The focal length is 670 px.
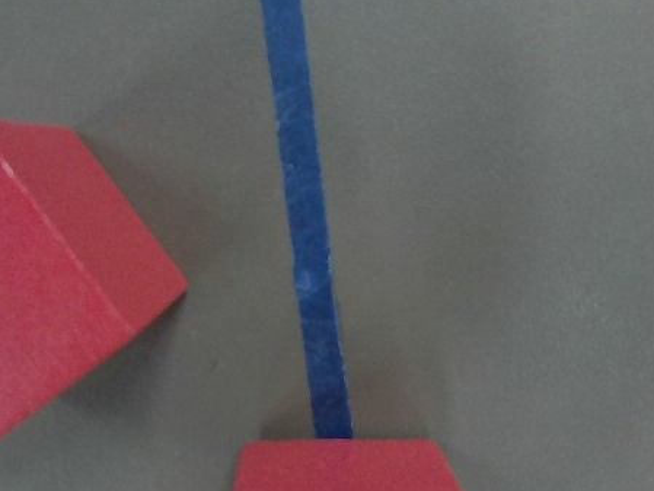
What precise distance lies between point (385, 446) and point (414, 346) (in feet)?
0.09

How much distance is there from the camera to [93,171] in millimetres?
161

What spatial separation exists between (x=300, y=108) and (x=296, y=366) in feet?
0.22

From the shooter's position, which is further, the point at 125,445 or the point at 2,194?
the point at 125,445

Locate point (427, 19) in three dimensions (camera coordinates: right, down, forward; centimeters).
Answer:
(2.5, -5.6, 16.6)

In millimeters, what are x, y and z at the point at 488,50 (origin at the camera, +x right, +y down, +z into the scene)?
(40, -49, 168)

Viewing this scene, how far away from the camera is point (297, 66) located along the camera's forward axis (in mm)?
167

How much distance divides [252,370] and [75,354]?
0.06 meters

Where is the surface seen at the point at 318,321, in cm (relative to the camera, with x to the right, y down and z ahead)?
(-0.2, 2.0, 17.5)

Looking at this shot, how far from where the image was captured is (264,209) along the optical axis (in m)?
0.17

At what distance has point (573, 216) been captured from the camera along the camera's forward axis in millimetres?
173

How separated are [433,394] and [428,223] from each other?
0.147 ft

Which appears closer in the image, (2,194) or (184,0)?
(2,194)

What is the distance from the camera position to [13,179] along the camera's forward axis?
119mm

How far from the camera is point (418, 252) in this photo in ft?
0.57

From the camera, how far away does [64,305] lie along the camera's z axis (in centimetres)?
12.2

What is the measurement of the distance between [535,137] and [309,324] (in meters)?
0.07

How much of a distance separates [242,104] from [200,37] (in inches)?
0.78

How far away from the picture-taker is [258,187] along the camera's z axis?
171 millimetres

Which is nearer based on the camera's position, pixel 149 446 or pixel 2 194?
pixel 2 194

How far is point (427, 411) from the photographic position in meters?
0.18
